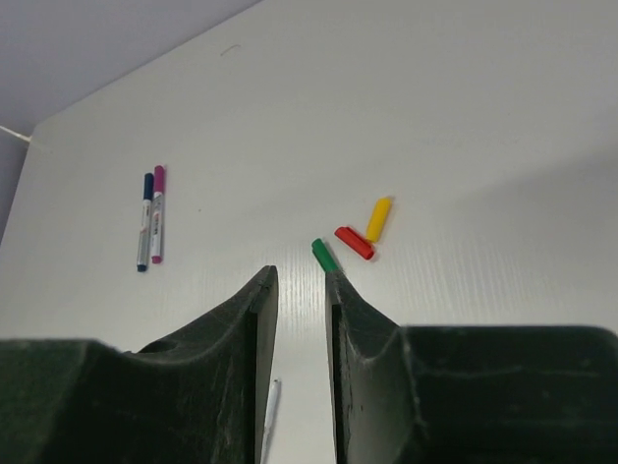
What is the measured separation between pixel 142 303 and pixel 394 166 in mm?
335

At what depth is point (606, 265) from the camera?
26.3cm

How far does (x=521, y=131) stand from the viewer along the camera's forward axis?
1.055 ft

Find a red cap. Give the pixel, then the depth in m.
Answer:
[354, 243], 0.352 m

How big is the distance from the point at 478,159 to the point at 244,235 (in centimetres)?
24.9

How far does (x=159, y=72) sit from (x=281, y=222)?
402mm

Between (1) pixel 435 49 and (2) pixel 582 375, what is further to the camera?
(1) pixel 435 49

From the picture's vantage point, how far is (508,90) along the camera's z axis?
0.339 meters

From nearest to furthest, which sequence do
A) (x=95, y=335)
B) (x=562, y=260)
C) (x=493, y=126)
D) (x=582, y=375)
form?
(x=582, y=375)
(x=562, y=260)
(x=493, y=126)
(x=95, y=335)

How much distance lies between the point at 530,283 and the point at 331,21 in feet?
1.270

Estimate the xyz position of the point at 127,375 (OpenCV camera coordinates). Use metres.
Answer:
(-0.020, 0.016, 0.043)

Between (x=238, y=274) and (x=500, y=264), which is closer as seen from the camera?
(x=500, y=264)

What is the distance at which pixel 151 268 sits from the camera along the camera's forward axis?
483 millimetres

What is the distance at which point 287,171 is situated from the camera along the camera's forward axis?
431 mm

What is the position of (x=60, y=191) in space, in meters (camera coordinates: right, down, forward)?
(-0.423, -0.069, 0.660)

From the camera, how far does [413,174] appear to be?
357mm

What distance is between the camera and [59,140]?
724mm

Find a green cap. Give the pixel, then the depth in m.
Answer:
(324,254), 0.363 m

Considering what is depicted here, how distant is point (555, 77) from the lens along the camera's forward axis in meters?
0.323

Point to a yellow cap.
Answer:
(378,218)
